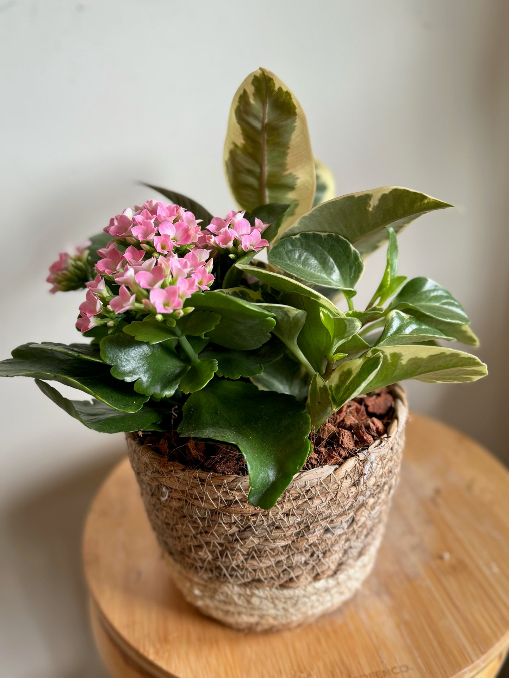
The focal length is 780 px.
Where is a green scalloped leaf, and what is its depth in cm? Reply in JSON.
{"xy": [252, 432], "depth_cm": 44.4}
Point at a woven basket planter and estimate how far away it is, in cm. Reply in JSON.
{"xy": [275, 539], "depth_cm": 48.4}
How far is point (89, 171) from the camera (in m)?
0.646
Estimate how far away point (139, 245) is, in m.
0.436
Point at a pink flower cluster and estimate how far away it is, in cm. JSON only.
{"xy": [153, 261], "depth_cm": 40.8}
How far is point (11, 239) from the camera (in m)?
0.641
